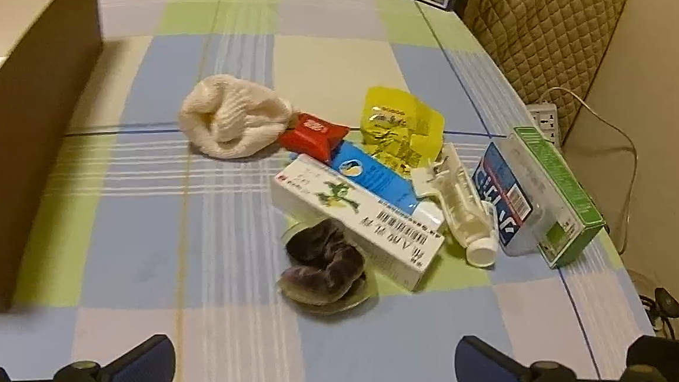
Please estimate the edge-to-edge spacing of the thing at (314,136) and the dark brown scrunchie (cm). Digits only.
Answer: 7
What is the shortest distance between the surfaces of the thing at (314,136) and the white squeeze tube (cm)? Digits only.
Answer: 6
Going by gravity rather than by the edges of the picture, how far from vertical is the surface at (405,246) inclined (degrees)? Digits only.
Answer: 89
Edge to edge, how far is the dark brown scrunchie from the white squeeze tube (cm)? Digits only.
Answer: 7
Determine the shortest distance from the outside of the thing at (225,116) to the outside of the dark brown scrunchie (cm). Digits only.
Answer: 10
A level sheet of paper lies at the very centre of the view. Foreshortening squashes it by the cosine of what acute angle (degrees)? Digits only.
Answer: 43
